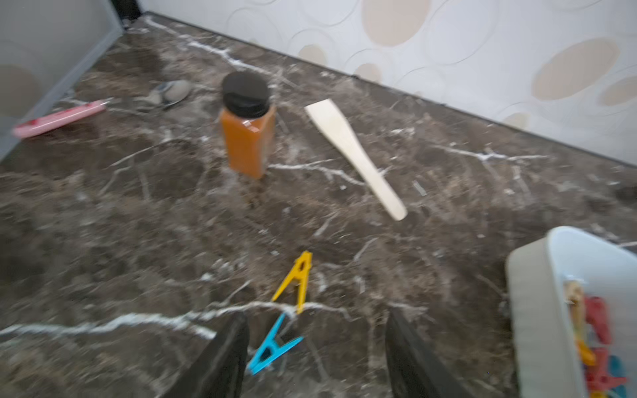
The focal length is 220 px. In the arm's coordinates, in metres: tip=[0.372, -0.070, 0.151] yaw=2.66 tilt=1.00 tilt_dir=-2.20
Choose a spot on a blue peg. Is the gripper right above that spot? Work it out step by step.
Blue peg: pixel (273, 347)
Going straight down, the gripper lands at: (283, 329)
Offset right in the picture ≈ -0.009 m
Offset up in the picture ≈ -0.014 m
Picture right, in the arm's axes = (cos(yaw), sin(yaw)) = (cos(2.66), sin(2.66)) = (-0.886, 0.463)
Picture up, in the arm's axes = (-sin(yaw), cos(yaw)) = (-0.463, -0.886)
Move = offset right · picture right + offset up · picture up = -0.009 · (-0.886, 0.463) + (-0.014) · (-0.463, -0.886) = (0.014, 0.008) m
New position = tip + move = (0.372, -0.070) + (0.014, 0.008) = (0.386, -0.062) m
Length of the move = √(0.014² + 0.008²) = 0.016 m
Lined up (within 0.02 m)? 0.016 < 0.02, so yes
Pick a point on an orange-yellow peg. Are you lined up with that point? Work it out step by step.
Orange-yellow peg: pixel (304, 273)
Going straight down, the gripper lands at: (283, 329)
Offset right in the picture ≈ 0.019 m
Offset up in the picture ≈ 0.048 m
Picture right, in the arm's axes = (cos(yaw), sin(yaw)) = (cos(2.66), sin(2.66)) = (-0.886, 0.463)
Picture up, in the arm's axes = (-sin(yaw), cos(yaw)) = (-0.463, -0.886)
Move = offset right · picture right + offset up · picture up = 0.019 · (-0.886, 0.463) + 0.048 · (-0.463, -0.886) = (-0.039, -0.034) m
New position = tip + move = (0.372, -0.070) + (-0.039, -0.034) = (0.333, -0.104) m
Length of the move = √((-0.039)² + (-0.034)²) = 0.052 m
Lined up (within 0.02 m)? 0.052 ≥ 0.02, so no
